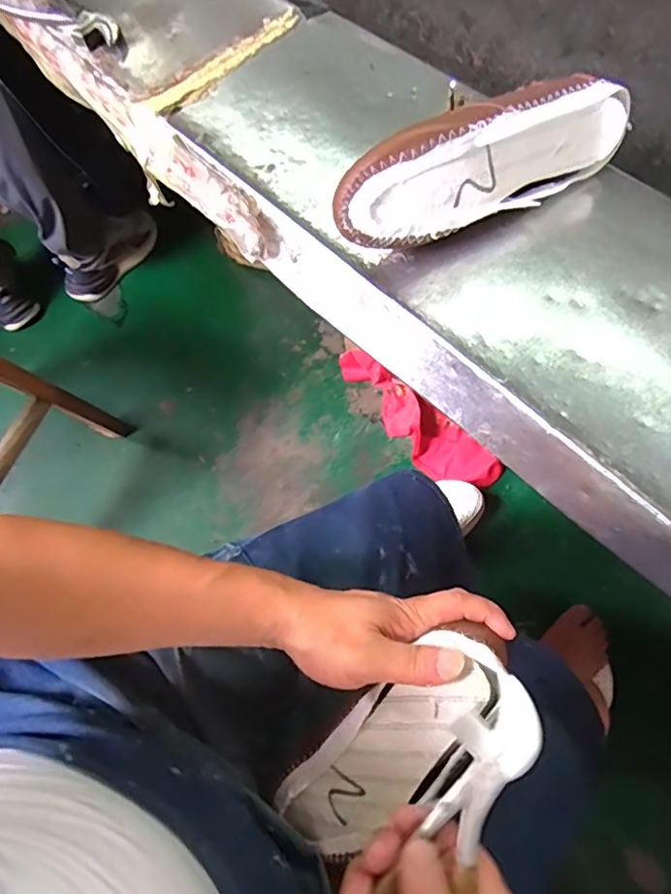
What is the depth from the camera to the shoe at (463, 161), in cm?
42.0
